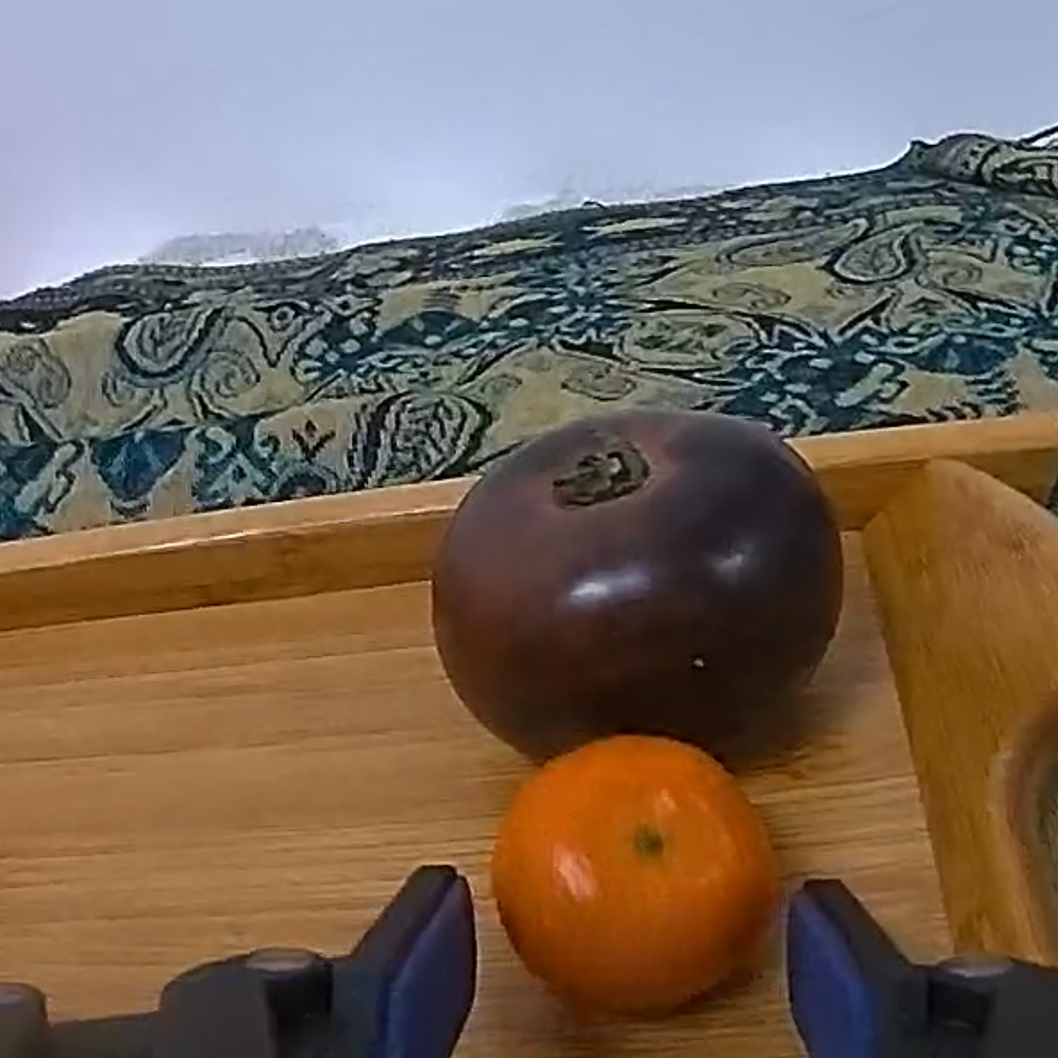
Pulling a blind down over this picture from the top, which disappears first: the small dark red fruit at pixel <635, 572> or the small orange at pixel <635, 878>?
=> the small dark red fruit
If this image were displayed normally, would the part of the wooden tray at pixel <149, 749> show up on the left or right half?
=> left
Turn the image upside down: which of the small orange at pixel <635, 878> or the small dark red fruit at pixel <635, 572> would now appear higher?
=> the small orange
